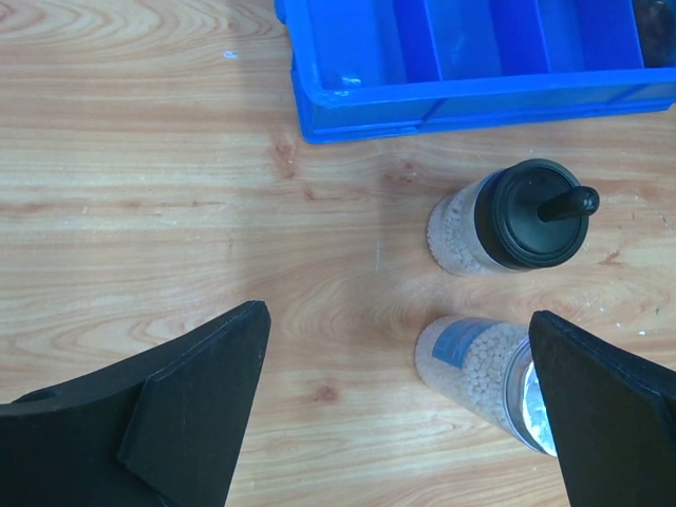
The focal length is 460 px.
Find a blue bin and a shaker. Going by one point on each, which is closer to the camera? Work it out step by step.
Blue bin: at (411, 66), depth ≈ 33.4 cm
Shaker: at (507, 227), depth ≈ 24.4 cm
Depths: 24.4 < 33.4
Closer: shaker
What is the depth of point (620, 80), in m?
0.30
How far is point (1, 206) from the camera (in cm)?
27.4
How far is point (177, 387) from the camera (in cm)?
9.0
